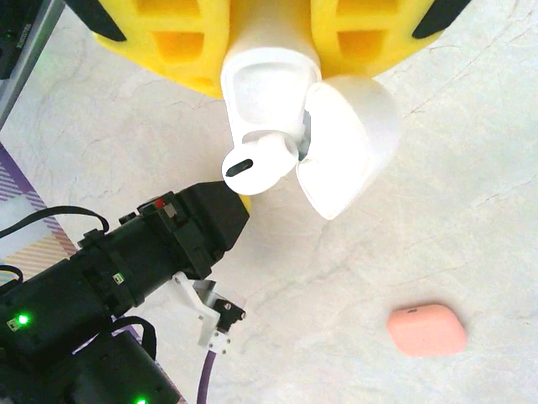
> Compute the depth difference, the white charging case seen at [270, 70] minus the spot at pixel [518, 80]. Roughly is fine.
about -126 mm
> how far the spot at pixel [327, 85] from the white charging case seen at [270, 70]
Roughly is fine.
about 12 mm
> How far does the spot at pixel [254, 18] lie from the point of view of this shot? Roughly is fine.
about 63 mm
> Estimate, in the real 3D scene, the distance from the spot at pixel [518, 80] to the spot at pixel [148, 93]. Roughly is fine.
about 308 mm
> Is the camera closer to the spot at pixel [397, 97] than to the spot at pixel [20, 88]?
yep
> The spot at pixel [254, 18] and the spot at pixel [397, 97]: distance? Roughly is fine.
about 190 mm
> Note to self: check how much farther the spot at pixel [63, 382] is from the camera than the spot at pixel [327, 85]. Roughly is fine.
about 125 mm
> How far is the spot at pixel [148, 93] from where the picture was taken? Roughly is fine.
about 334 mm
